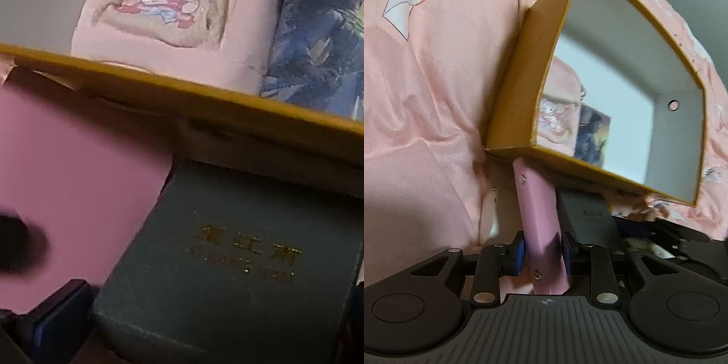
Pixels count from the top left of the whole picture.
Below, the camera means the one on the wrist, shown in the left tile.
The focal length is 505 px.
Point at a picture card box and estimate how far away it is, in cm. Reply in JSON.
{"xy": [354, 32], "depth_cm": 17.8}
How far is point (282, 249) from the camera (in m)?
0.128
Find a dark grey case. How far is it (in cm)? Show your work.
Position in the image: (239, 276)
Opposite edges: (120, 258), (346, 314)
Apparent size = √((346 − 120)² + (314 − 258)²) = 233 px
Actual size ≈ 5.8 cm
Depth = focal length × actual size / apparent size = 505 × 5.8 / 233 = 12.6 cm
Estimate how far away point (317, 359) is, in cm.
10.9
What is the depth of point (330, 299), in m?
0.118
